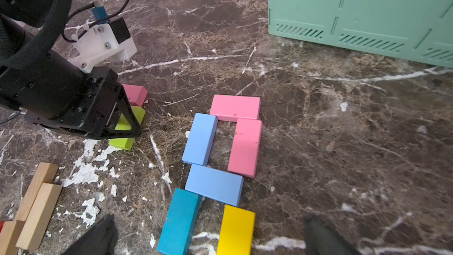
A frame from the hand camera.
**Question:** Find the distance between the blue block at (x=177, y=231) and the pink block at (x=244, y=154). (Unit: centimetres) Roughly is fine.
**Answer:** ~10 cm

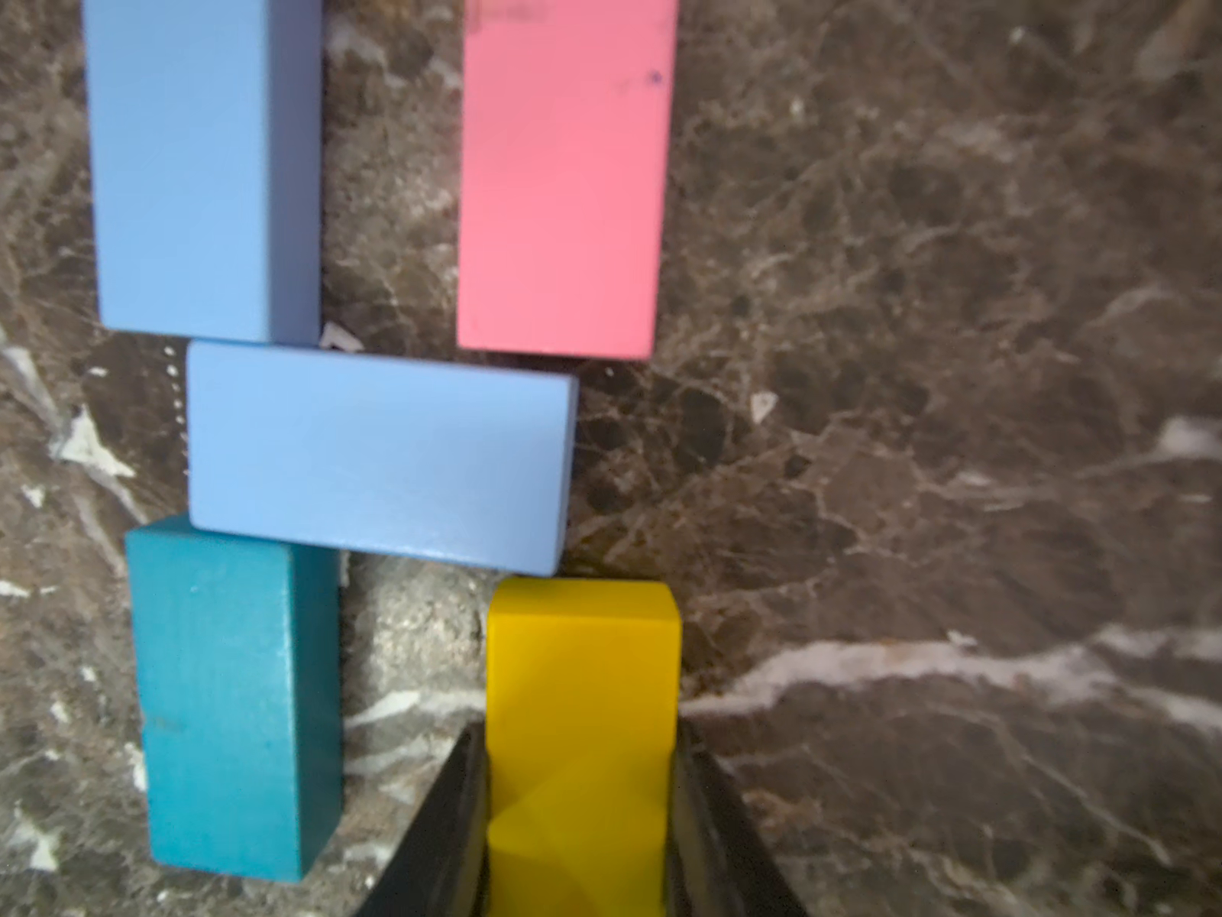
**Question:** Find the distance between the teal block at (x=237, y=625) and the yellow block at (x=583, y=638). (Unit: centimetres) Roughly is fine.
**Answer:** ~6 cm

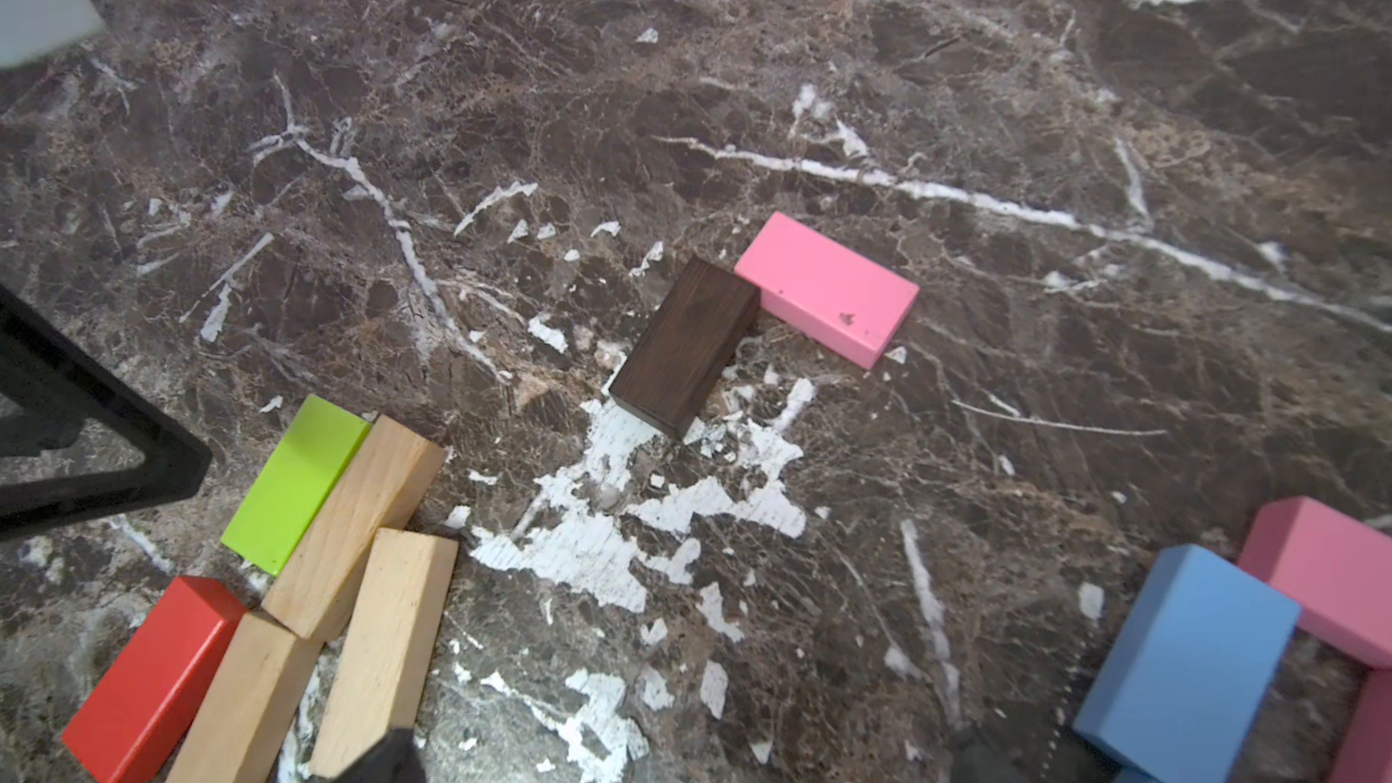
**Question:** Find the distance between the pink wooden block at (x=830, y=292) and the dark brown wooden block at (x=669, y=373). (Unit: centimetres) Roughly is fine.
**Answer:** ~6 cm

